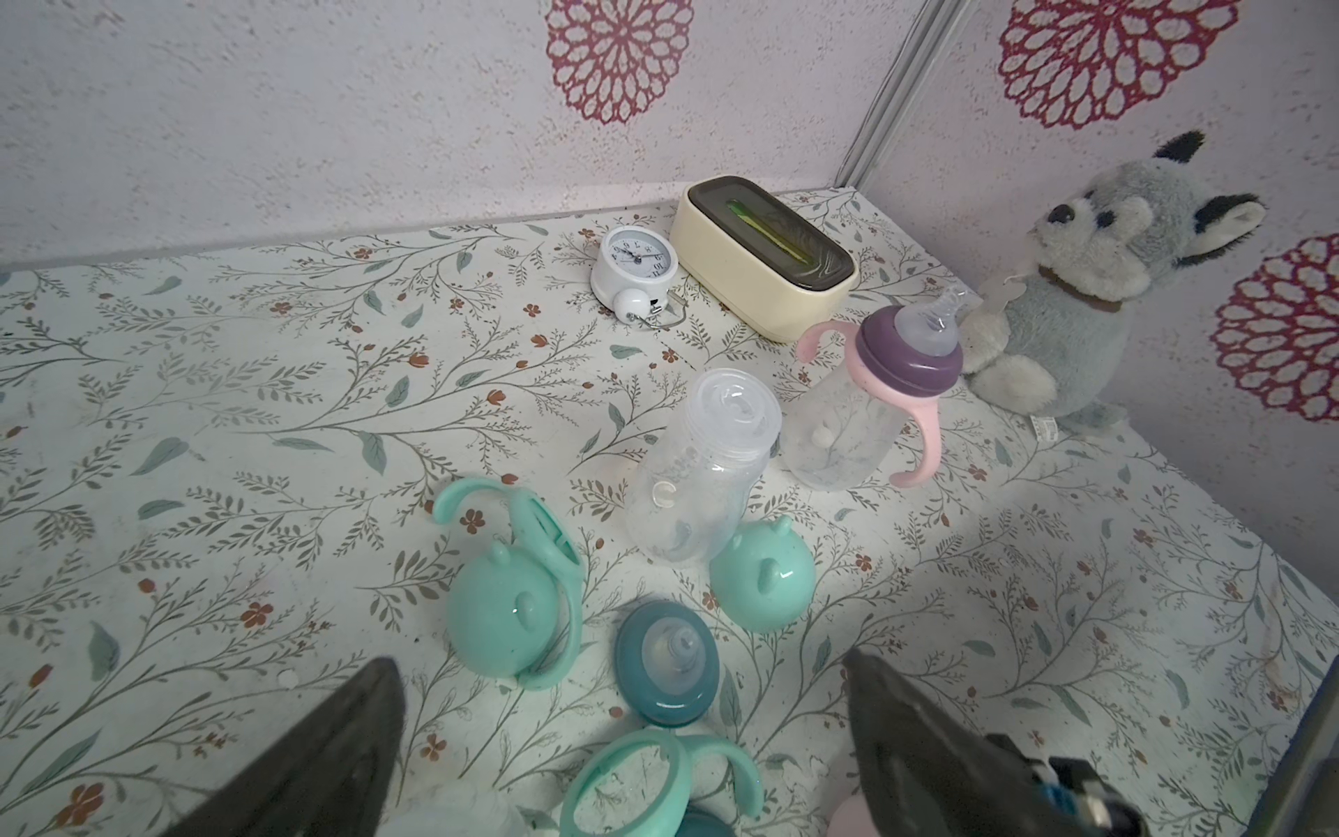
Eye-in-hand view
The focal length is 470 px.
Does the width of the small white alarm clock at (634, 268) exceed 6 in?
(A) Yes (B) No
B
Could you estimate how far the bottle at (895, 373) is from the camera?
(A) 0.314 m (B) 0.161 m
A
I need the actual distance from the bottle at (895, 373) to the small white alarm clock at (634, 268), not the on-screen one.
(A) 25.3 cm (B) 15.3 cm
A
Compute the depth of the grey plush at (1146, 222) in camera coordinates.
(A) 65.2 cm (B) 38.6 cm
B
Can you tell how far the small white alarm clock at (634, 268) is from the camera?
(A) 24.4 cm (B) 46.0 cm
B
